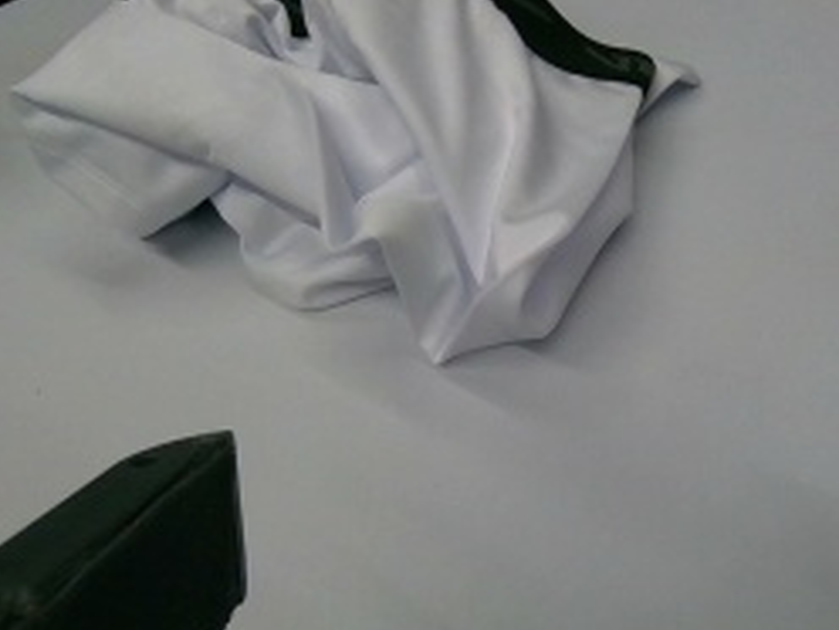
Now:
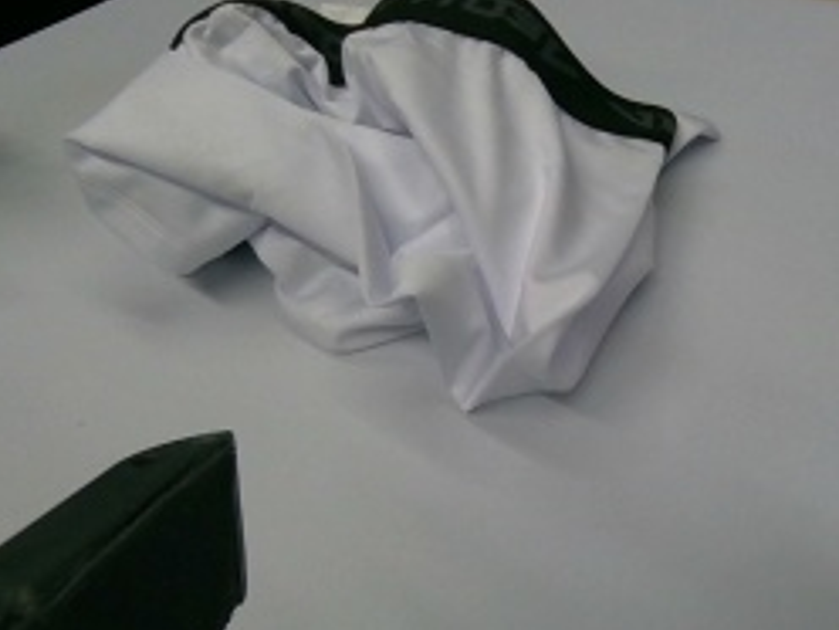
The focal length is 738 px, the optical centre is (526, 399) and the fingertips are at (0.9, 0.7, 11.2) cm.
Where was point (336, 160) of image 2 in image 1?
[295, 107]
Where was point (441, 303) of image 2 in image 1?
[408, 250]
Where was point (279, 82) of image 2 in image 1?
[236, 30]
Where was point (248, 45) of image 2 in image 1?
out of view
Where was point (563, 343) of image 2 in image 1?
[535, 286]
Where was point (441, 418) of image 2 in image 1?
[412, 373]
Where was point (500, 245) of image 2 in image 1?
[468, 188]
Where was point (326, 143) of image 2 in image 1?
[284, 89]
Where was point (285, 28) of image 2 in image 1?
out of view
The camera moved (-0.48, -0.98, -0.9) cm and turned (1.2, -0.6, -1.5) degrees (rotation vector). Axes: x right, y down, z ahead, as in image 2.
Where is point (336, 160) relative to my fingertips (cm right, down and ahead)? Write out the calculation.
In image 1: (295, 107)
Lens distortion: small
With the camera's turn undone = (295, 107) rotated by (-1.2, 0.6, 1.5) degrees = (313, 120)
Shift in y = 120 - 160 = -40 px
Pixels from centre = 120 - 399 = -279 px
Depth = (focal length * move down - pixels from centre * move ahead) / shift = (738 * (-0.98) - (-279) * (-0.9)) / (-40) = (-723.24 - 251.1) / (-40) = -974.34 / (-40) = 24.4 cm
Right of the camera = (x - centre x) * depth / focal length = (336 - 526) * 24.4 / 738 = -6.3 cm
Down from the camera = (y - centre y) * depth / focal length = (160 - 399) * 24.4 / 738 = -7.9 cm
Offset = (right, down, depth) - fingertips = (-6.3, -7.9, 24.4) - (0.9, 0.7, 11.2) = (-7.2, -8.6, 13.2) cm
Between the fingers? no
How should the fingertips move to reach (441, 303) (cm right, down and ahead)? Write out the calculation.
In image 1: (408, 250)
Lens distortion: small
With the camera's turn undone = (408, 250) rotated by (-1.2, 0.6, 1.5) degrees = (420, 263)
Shift in y = 263 - 303 = -40 px
Pixels from centre = 263 - 399 = -136 px
Depth = (focal length * move down - pixels from centre * move ahead) / shift = (738 * (-0.98) - (-136) * (-0.9)) / (-40) = (-723.24 - 122.4) / (-40) = -845.64 / (-40) = 21.1 cm
Right of the camera = (x - centre x) * depth / focal length = (441 - 526) * 21.1 / 738 = -2.4 cm
Down from the camera = (y - centre y) * depth / focal length = (303 - 399) * 21.1 / 738 = -2.7 cm
Offset = (right, down, depth) - fingertips = (-2.4, -2.7, 21.1) - (0.9, 0.7, 11.2) = (-3.3, -3.4, 9.9) cm
Between the fingers? no
